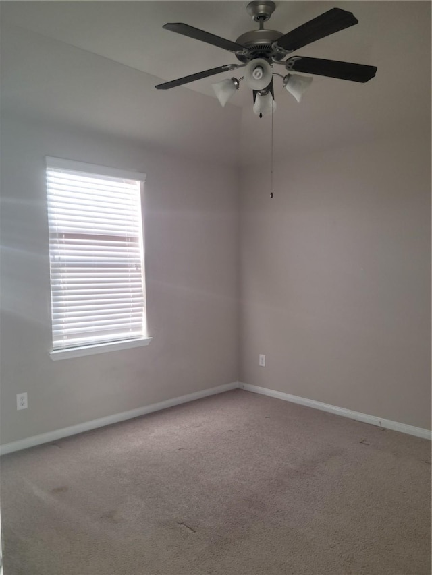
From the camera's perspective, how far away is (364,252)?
3.64 metres

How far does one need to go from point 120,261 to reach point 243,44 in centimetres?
216

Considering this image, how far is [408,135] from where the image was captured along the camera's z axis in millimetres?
3336

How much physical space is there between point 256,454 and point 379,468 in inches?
33.3

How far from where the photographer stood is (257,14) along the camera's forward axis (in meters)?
2.18

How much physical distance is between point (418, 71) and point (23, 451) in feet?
12.8

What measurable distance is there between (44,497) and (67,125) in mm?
2654

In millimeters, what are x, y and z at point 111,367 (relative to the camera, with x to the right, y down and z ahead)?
(-918, 696, 3605)

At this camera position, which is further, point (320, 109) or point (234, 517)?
point (320, 109)

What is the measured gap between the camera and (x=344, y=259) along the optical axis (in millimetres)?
3768

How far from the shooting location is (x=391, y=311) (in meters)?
3.49

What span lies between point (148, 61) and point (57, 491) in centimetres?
287

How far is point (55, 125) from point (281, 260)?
2403mm

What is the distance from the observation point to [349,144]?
369cm

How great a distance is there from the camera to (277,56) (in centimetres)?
207

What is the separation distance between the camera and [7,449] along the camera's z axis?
119 inches

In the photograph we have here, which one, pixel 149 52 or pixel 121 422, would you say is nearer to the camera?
pixel 149 52

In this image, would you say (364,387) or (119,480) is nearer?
(119,480)

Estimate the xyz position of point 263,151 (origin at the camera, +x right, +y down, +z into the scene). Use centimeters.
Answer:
(48, -139, 420)

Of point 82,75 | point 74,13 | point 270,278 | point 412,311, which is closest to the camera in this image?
point 74,13

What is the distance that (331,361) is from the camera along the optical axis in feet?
12.8

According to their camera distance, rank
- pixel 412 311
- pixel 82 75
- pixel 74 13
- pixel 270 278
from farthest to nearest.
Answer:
pixel 270 278 → pixel 412 311 → pixel 82 75 → pixel 74 13

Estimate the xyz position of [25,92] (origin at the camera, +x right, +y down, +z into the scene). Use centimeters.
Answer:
(-131, -134, 283)
